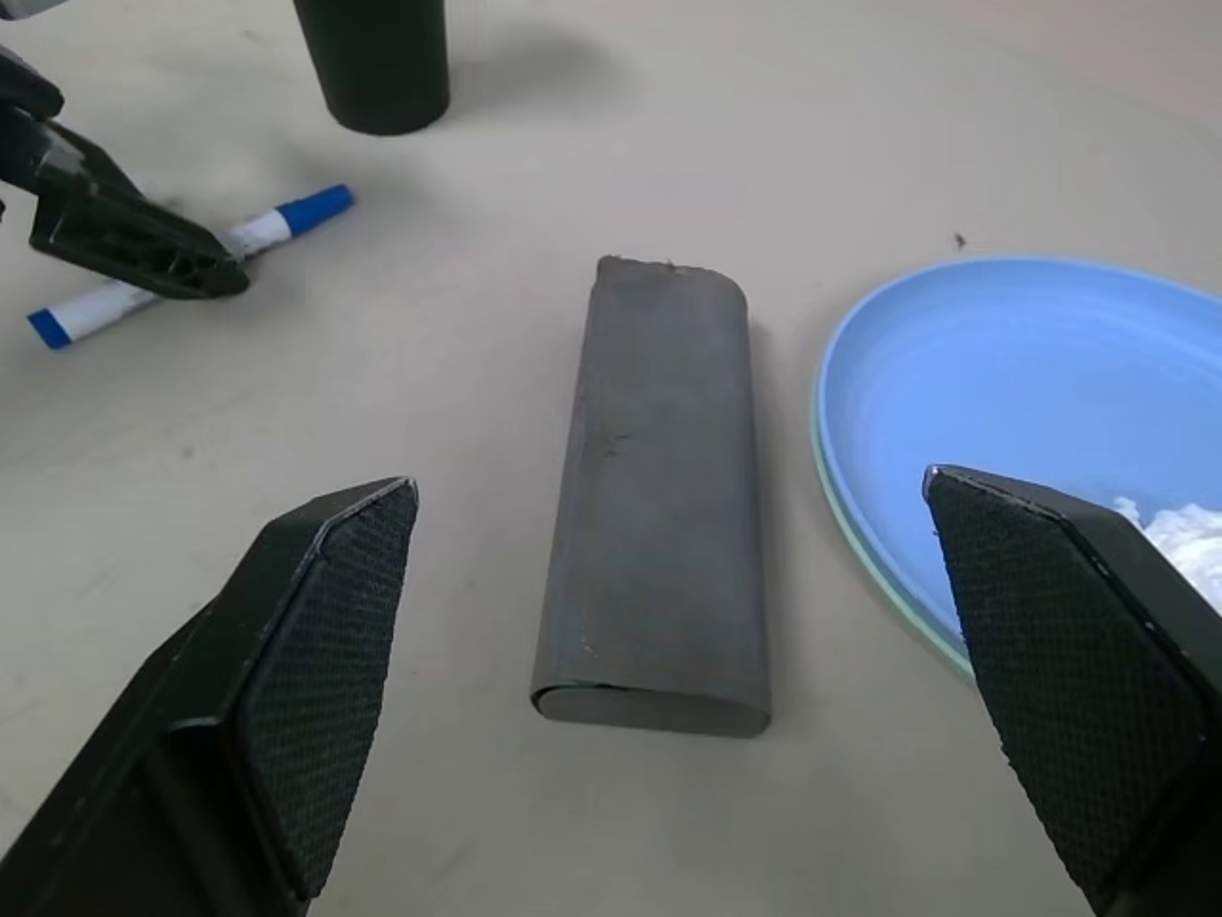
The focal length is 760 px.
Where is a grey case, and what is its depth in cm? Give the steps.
Location: (657, 516)
Edge pixels: (562, 486), (758, 505)
Span in pixels = sqrt((758 - 562)**2 + (505 - 486)**2) = 197 px
Real span ~ 5.8 cm
Depth = focal length * real span / span in pixels = 760 * 5.8 / 197 = 22.4 cm
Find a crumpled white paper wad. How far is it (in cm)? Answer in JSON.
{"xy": [1177, 539], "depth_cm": 21.2}
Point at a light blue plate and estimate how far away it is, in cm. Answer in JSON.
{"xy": [993, 402], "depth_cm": 26.1}
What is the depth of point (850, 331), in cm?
26.3
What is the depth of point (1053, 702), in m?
0.074
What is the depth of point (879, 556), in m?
0.212
